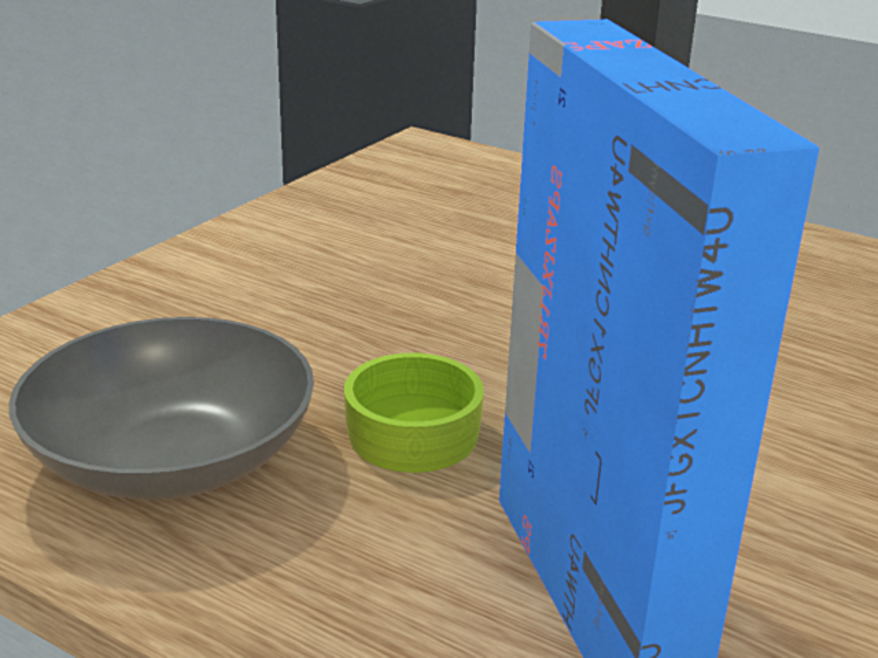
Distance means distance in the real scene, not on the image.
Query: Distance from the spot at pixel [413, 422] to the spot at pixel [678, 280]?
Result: 24 cm
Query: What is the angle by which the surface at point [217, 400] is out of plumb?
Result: 60°
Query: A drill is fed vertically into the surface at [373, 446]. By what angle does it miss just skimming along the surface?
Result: 4°
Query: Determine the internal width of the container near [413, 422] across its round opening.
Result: 6 cm
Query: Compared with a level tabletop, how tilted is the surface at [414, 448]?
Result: 87°
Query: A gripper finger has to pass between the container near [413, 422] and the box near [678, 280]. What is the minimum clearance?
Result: 4 cm
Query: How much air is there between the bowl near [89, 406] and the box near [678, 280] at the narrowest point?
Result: 10 cm
